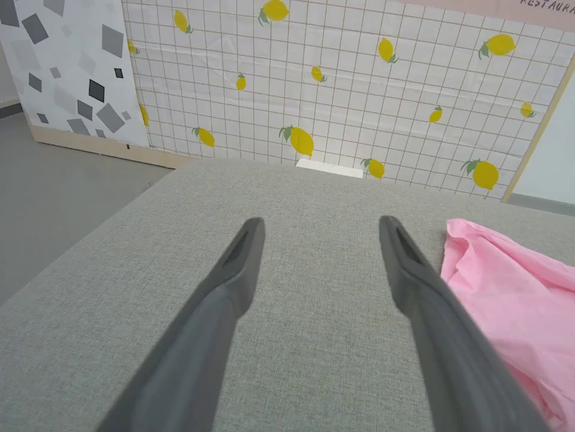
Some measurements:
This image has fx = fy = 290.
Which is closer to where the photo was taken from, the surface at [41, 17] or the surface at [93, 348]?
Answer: The surface at [93, 348]
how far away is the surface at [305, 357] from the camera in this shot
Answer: 21 cm
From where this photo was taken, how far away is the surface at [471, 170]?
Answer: 84 cm
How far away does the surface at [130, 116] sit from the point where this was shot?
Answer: 104 cm
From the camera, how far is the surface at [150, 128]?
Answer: 105 cm
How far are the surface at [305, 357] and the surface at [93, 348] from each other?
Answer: 15 cm
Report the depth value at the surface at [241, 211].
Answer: 35 cm
